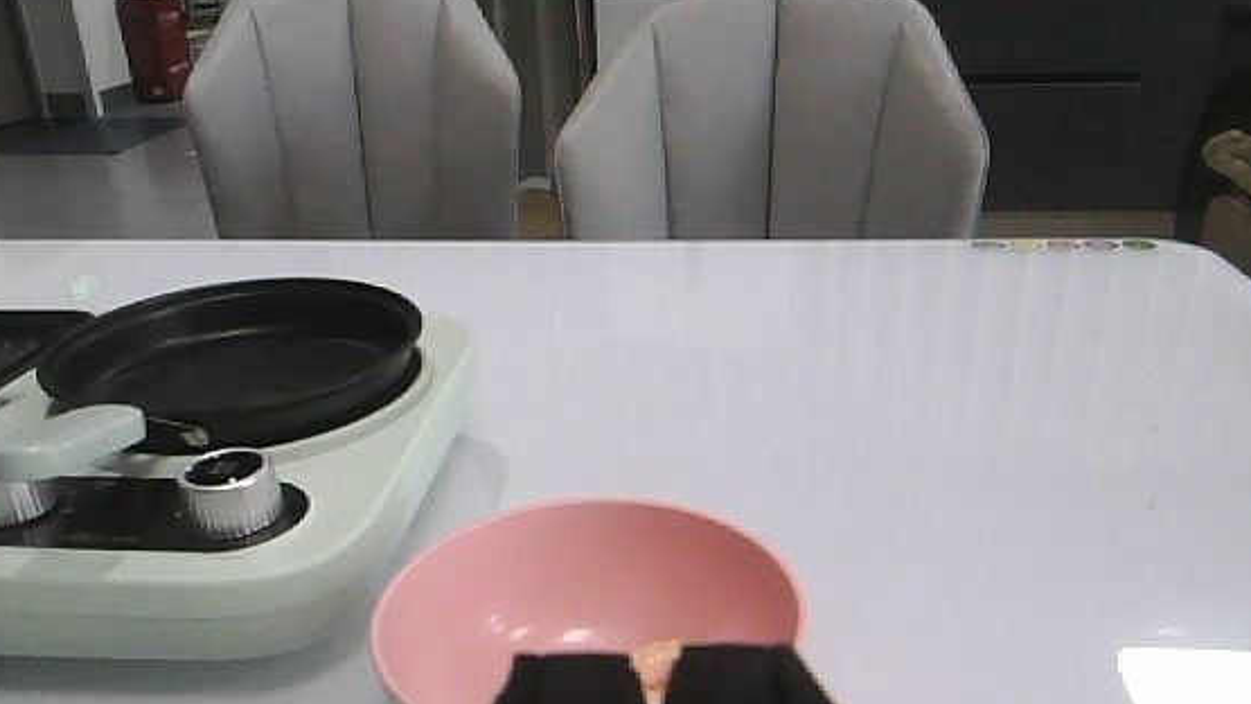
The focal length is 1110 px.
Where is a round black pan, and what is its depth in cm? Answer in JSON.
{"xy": [258, 364], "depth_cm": 53.4}
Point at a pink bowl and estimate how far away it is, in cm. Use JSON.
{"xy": [562, 574], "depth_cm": 39.1}
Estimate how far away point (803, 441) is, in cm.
57.1
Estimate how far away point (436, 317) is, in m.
0.581
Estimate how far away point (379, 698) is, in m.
0.394
